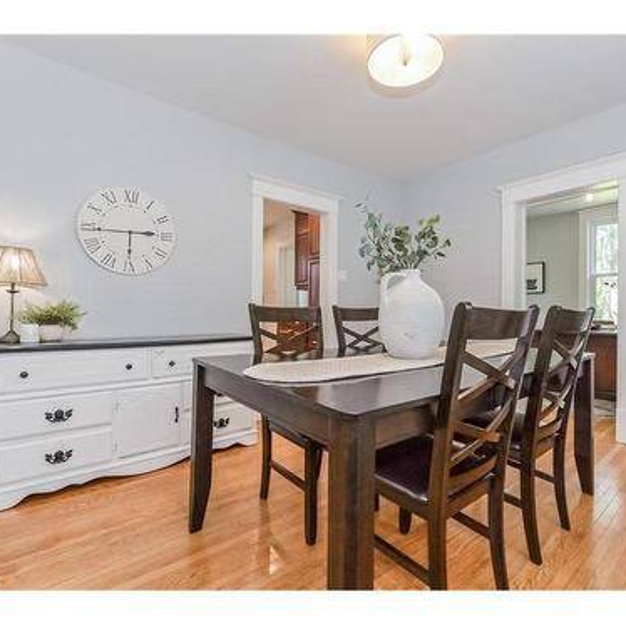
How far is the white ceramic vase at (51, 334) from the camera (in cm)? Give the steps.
Endpoints: (39, 333), (66, 332)
True size ≈ 15.5 cm
Apparent size = √((66 − 39)² + (333 − 332)²) = 27 px
Focal length ≈ 380 px
Depth = focal length × true size ÷ apparent size = 380 × 15.5 ÷ 27 = 218.1 cm
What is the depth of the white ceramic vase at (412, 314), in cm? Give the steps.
Endpoints: (412, 268), (412, 359)
True size ≈ 37.9 cm
Apparent size = 359 − 268 = 91 px
Depth = focal length × true size ÷ apparent size = 380 × 37.9 ÷ 91 = 158.3 cm
